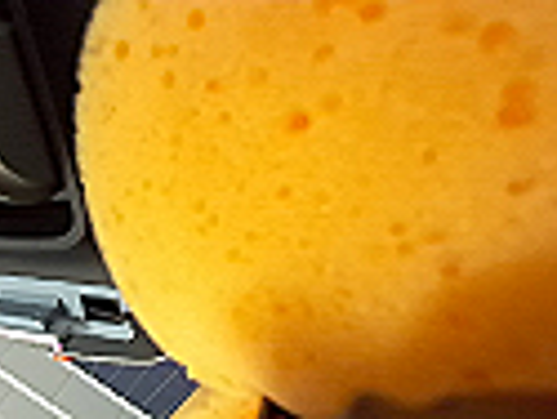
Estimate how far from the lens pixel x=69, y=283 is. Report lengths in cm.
34.0
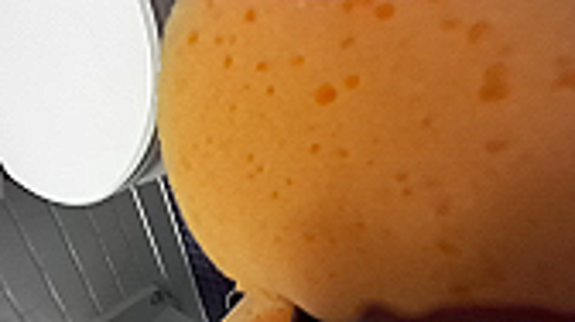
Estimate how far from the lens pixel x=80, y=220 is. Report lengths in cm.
87.9
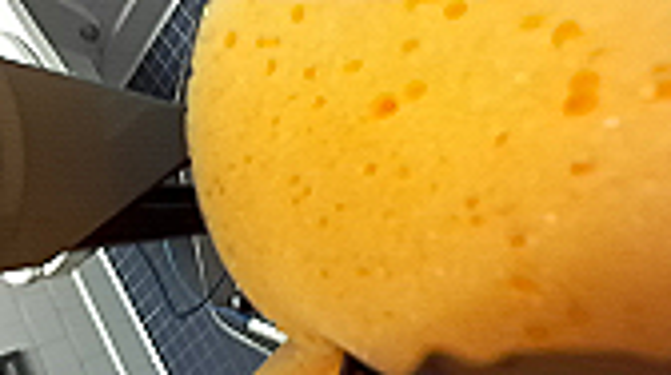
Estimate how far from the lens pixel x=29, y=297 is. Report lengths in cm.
98.8
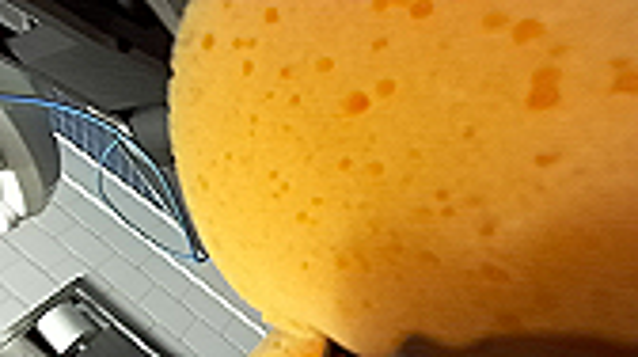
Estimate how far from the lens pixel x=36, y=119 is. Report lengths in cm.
54.0
